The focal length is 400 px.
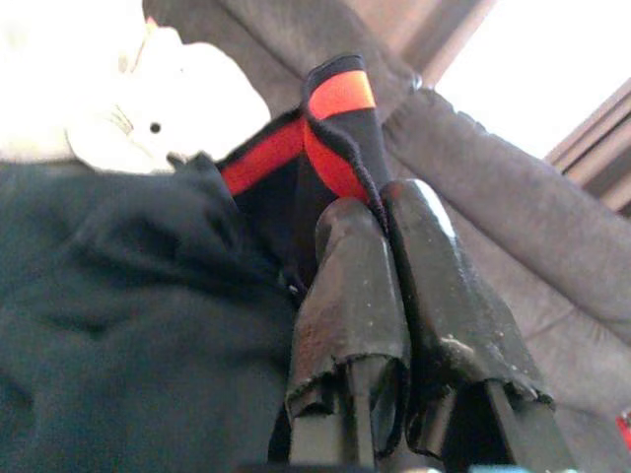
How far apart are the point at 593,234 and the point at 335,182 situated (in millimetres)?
1012

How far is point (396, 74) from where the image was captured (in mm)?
938

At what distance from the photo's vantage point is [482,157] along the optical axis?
2.991ft

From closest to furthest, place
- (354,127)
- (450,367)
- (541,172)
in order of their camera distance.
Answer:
1. (450,367)
2. (354,127)
3. (541,172)

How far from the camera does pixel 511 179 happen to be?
0.91 m

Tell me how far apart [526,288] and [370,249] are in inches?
38.97

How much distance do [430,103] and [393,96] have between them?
0.288ft

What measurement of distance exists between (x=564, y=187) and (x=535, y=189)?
0.07 meters

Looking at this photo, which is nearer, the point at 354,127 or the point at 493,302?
the point at 493,302

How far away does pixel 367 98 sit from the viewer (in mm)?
114

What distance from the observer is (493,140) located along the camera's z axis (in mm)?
908

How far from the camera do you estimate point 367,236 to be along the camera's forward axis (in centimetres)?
7.0

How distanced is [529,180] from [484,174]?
3.99 inches

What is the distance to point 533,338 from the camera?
0.92 metres

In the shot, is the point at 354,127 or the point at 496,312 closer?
the point at 496,312

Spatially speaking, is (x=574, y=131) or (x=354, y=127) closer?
(x=354, y=127)

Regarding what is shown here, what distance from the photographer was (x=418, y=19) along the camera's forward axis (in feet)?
3.48

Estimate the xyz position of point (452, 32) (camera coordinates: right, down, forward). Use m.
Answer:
(0.365, -0.543, 1.048)

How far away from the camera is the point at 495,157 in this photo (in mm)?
907

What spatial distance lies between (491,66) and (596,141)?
0.34 metres

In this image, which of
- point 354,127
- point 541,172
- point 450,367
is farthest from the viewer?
point 541,172

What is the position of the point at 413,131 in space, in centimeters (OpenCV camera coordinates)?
(23.3, -24.7, 93.8)

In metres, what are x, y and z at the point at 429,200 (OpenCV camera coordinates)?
(0.023, -0.007, 0.081)
